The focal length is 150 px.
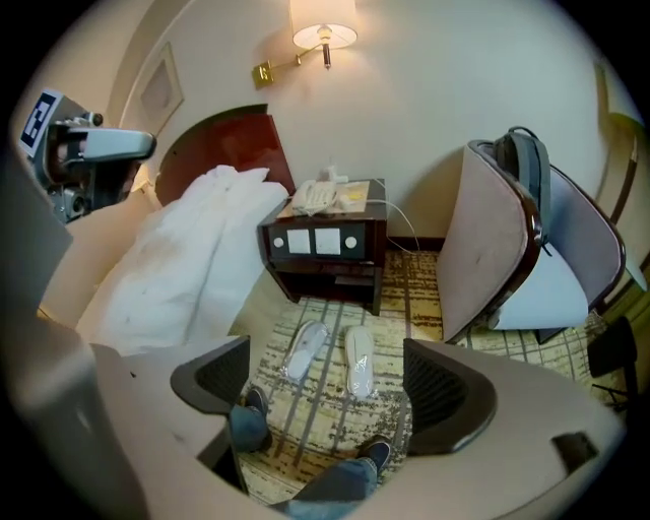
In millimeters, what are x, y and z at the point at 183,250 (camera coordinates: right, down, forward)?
(-443, -41, 385)

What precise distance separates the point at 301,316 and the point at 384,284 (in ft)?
1.662

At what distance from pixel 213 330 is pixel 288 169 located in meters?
0.910

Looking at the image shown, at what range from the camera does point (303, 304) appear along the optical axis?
87.8 centimetres

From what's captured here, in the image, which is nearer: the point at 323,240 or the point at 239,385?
the point at 239,385

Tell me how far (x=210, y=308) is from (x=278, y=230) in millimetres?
377

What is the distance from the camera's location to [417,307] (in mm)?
703

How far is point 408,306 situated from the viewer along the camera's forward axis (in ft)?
2.367

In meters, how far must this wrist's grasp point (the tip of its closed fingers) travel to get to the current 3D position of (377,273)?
0.450

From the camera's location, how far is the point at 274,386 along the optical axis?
0.580m

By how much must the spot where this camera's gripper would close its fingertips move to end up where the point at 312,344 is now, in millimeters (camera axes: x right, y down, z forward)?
(-45, 311, 533)

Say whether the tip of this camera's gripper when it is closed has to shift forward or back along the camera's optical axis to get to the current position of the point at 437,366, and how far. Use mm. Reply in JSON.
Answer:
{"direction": "back", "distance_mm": 58}

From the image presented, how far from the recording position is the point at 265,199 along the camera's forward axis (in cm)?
71.2

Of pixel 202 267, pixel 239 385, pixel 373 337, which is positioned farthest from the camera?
pixel 373 337

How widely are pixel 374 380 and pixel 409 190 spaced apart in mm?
940

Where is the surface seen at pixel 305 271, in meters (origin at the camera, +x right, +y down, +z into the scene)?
(-0.078, 0.035, 0.633)

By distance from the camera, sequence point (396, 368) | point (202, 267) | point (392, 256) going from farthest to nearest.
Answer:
point (392, 256) → point (396, 368) → point (202, 267)

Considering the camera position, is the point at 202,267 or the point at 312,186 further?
the point at 312,186

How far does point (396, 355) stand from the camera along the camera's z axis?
573 millimetres

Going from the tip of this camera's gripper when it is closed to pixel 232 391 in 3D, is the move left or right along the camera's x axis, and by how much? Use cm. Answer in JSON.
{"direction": "left", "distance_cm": 4.0}

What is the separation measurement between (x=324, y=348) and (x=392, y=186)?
2.969ft

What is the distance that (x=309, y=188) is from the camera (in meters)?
0.591

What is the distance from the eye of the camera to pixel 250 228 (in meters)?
0.609

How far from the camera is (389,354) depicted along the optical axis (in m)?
0.586

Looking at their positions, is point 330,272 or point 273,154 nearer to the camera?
point 330,272

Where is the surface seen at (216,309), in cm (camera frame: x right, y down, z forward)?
(-37.7, 16.2, 46.7)

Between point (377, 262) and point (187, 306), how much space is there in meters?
0.592
